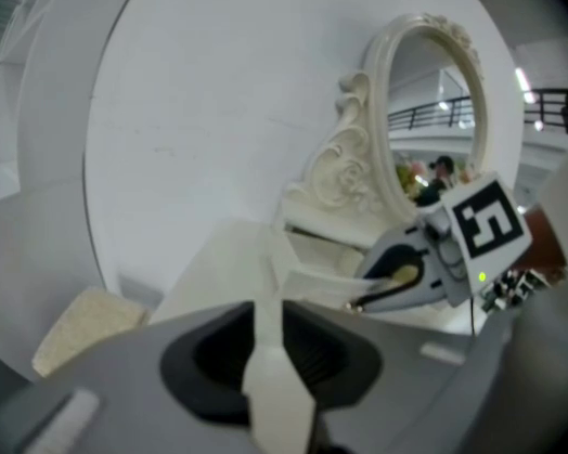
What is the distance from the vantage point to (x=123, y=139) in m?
0.297

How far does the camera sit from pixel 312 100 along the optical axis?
1.023 feet

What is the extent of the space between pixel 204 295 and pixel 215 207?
0.867 ft

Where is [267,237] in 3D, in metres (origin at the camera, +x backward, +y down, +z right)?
(-0.352, 0.024, -0.036)

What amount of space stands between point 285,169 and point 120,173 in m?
0.487

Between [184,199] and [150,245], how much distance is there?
22.1 centimetres

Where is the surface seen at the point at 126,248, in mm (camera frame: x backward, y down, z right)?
(-429, 84, -557)

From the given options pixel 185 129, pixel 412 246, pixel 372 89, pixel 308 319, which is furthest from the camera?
pixel 185 129

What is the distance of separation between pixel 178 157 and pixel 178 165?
0.76 inches

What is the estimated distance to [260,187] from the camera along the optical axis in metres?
0.379

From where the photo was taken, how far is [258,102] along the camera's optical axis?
1.008 ft

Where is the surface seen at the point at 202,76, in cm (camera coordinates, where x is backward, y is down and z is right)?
(-26.8, -35.7, -18.3)

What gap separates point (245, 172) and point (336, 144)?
21.3 centimetres

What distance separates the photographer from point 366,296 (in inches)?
7.05

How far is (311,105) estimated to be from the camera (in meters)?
0.317

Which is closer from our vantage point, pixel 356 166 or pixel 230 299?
pixel 230 299

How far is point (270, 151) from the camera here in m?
0.350

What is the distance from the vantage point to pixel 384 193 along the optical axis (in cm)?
36.3

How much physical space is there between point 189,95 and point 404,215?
24.23 inches

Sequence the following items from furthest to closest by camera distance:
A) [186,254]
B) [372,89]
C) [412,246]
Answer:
[186,254]
[372,89]
[412,246]

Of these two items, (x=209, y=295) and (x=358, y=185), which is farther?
(x=358, y=185)

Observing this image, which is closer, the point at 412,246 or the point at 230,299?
the point at 412,246

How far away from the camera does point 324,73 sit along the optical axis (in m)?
0.287
